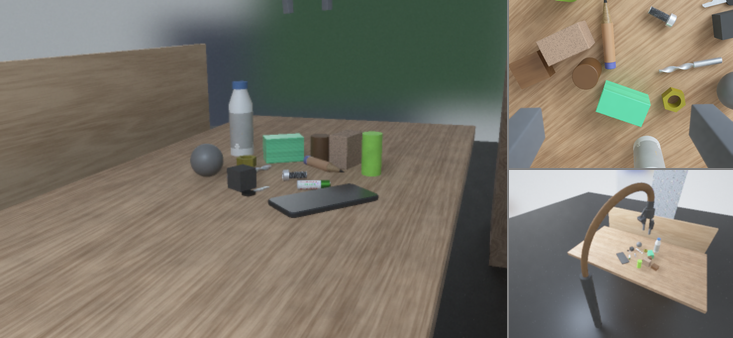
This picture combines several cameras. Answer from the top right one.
TCP-closest the cylinder @ x=587, y=73 or the bolt - The cylinder.
gripper lateral delta to the bottle - Right by 1.9 inches.
the drill bit offset from gripper (L/R) - Right by 4.6 inches.
finger-to-box @ x=566, y=43 gap - 8.7 inches.
wrist-cam TCP alignment to the marker - Left by 0.4 inches, up by 0.1 inches.
up-down alignment to the bottle, tool frame - Down by 6.3 inches.
finger-to-nut gap - 11.3 inches.
